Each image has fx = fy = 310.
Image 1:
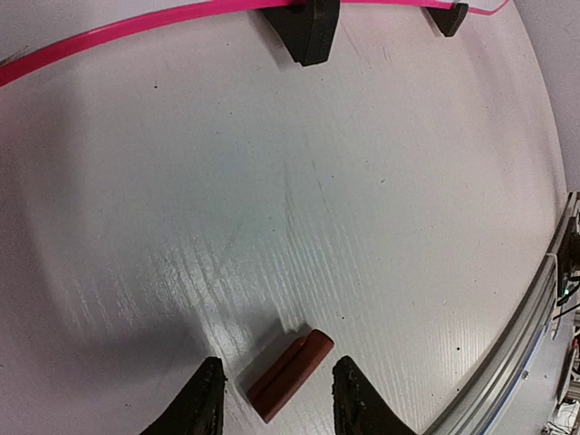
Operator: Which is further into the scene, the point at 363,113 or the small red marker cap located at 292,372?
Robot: point at 363,113
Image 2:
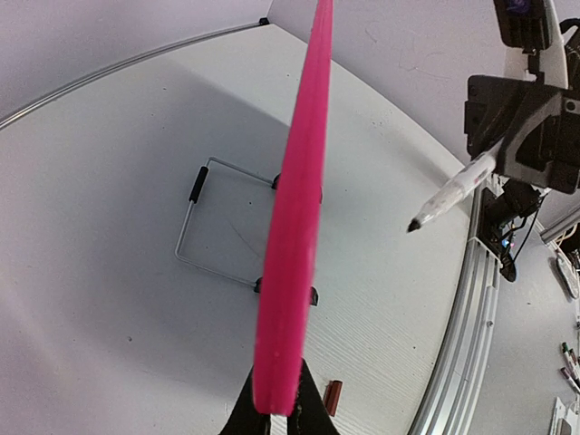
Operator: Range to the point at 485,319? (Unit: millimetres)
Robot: 428
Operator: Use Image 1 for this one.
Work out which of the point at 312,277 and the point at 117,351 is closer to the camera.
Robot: point at 117,351
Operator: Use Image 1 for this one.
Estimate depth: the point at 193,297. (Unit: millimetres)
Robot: 101
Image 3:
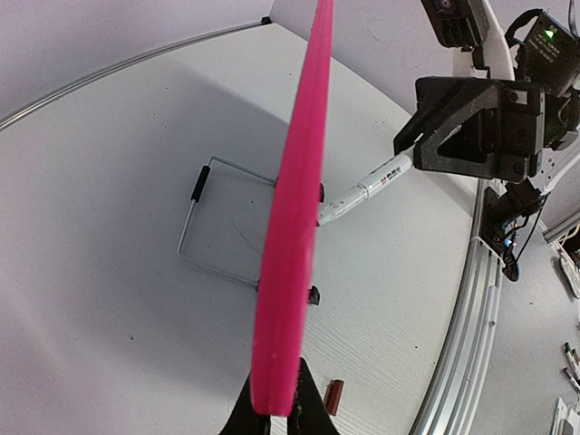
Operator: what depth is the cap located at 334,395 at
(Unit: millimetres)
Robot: 300
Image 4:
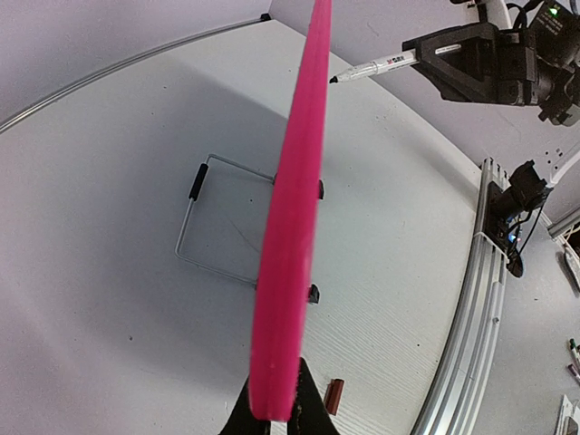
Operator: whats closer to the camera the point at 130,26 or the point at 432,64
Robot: point at 432,64
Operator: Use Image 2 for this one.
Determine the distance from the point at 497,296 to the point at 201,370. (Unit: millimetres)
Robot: 537
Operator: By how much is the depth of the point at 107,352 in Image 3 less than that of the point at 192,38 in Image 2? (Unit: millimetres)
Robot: 364
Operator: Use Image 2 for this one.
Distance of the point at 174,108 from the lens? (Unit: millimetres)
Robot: 461
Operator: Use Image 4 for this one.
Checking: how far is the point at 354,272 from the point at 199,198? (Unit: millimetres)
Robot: 225
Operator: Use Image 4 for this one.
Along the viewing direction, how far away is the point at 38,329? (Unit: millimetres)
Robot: 236
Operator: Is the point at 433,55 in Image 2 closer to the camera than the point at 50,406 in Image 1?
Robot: No.
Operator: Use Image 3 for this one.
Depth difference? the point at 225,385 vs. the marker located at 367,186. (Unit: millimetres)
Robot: 121
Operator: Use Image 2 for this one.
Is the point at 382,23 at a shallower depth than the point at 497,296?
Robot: No.
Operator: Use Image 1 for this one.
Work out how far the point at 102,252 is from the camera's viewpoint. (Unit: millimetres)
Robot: 87
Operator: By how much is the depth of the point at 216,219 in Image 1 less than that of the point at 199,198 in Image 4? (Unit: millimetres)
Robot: 278
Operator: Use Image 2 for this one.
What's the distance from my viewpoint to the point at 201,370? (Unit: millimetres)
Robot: 278
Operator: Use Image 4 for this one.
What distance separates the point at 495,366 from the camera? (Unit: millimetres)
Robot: 377
